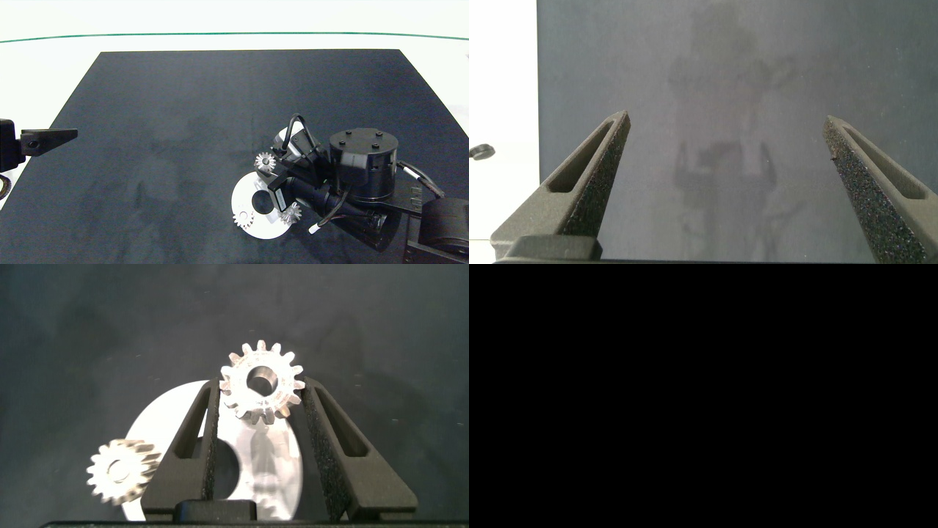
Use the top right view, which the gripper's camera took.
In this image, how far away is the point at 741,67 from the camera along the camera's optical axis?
342mm

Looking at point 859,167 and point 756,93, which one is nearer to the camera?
point 859,167

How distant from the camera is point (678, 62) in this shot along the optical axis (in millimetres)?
349

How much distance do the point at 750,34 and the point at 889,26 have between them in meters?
0.186

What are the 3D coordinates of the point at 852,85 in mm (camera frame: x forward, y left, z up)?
(328, -200, 63)

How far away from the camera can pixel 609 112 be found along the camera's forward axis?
0.353m

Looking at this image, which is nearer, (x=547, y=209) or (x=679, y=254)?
(x=547, y=209)

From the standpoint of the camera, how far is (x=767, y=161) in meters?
0.335

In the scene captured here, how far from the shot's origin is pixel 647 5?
0.354m

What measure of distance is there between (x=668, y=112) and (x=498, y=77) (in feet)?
0.859

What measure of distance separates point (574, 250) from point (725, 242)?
307mm

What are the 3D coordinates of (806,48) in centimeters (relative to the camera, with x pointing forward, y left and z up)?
(33.5, -14.1, 11.3)

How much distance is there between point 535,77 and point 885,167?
0.425 metres

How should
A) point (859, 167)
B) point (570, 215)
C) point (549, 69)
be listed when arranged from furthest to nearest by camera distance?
point (549, 69), point (859, 167), point (570, 215)

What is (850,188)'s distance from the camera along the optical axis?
3.98 inches

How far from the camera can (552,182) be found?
0.080 m

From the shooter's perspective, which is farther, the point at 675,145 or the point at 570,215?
the point at 675,145

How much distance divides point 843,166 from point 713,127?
24.2 cm

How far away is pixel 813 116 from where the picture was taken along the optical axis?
33.1 cm

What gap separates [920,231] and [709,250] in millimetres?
307

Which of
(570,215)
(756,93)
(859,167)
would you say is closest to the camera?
(570,215)

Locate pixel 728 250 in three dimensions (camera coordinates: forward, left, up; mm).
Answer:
(337, -34, -160)

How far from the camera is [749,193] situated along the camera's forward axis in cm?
33.6
